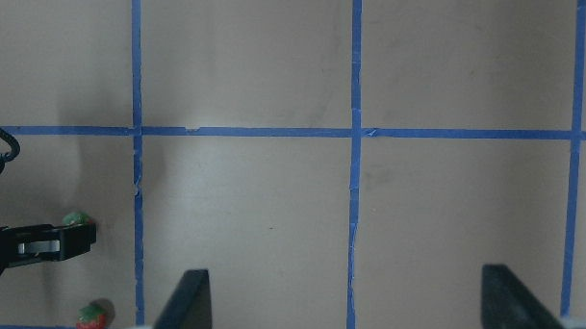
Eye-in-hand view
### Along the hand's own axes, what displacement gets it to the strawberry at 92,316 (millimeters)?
Left: 255 mm, then down: 197 mm, then forward: 310 mm

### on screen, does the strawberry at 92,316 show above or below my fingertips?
Below

